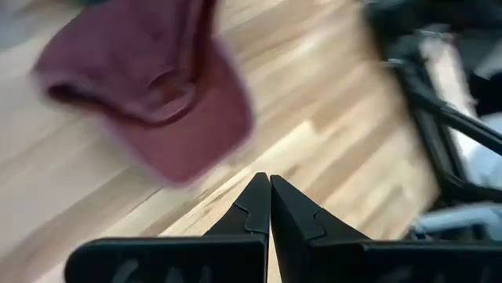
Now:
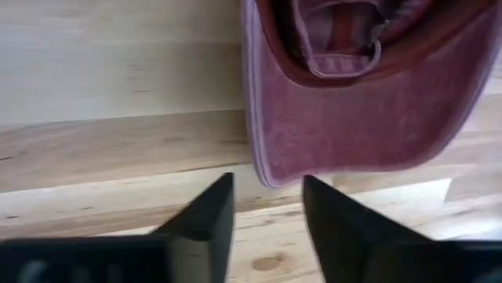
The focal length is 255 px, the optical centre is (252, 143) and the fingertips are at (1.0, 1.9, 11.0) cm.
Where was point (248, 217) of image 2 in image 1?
[190, 216]
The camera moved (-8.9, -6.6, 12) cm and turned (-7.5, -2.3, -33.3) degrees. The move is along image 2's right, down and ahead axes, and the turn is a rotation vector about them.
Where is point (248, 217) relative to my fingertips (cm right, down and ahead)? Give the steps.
In image 1: (190, 216)
Lens distortion: small
Corrected for the turn = (190, 216) rotated by (7.5, 2.3, 33.3) degrees = (182, 141)
Parallax in y = 141 − 217 = -76 px
Pixels from centre = 141 − 143 = -2 px
Depth = (focal length × move down − pixels from centre × move ahead) / parallax = (255 × (-6.6) − (-2) × 12) / (-76) = (-1683 − (-24)) / (-76) = -1659 / (-76) = 21.8 cm
Right of the camera = (x − centre x) × depth / focal length = (248 − 252) × 21.8 / 255 = -0.3 cm
Down from the camera = (y − centre y) × depth / focal length = (217 − 143) × 21.8 / 255 = 6.3 cm
Offset = (right, down, depth) − fingertips = (-0.3, 6.3, 21.8) − (1.0, 1.9, 11.0) = (-1.3, 4.4, 10.8) cm
If I closed now, would that point be between the fingertips? no
